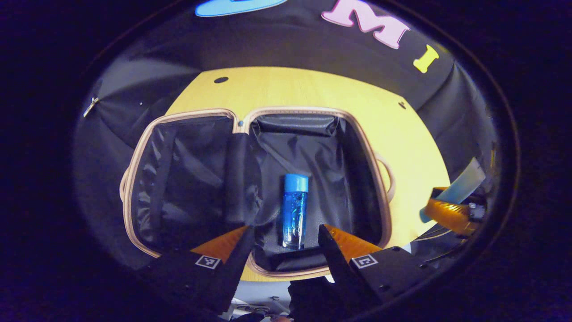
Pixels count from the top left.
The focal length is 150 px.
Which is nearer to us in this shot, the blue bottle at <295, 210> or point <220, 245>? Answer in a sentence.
Between the blue bottle at <295, 210> and point <220, 245>, the lens is nearest to point <220, 245>.
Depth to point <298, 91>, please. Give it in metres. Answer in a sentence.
Seen from the camera, point <298, 91> lies at a depth of 0.401 meters.
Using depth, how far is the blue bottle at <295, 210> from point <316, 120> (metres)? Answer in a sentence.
The distance of the blue bottle at <295, 210> from point <316, 120> is about 0.195 meters.
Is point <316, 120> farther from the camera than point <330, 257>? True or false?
True
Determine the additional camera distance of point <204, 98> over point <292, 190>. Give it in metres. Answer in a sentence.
The camera's distance to point <204, 98> is greater than its distance to point <292, 190> by 0.140 meters.
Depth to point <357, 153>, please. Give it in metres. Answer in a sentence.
Looking through the camera, point <357, 153> is about 0.244 meters away.
